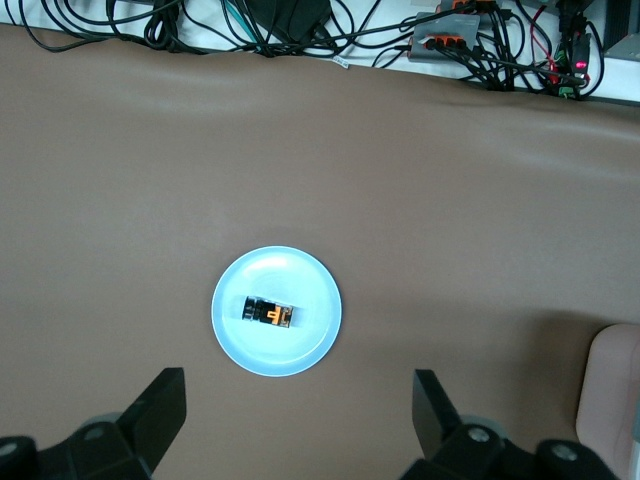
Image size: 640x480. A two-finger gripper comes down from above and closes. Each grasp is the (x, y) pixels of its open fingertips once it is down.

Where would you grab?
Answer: [[307, 310], [350, 309]]

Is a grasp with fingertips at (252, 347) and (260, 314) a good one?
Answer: No

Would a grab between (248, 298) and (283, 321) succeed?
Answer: No

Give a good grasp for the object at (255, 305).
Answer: [[266, 327], [273, 294]]

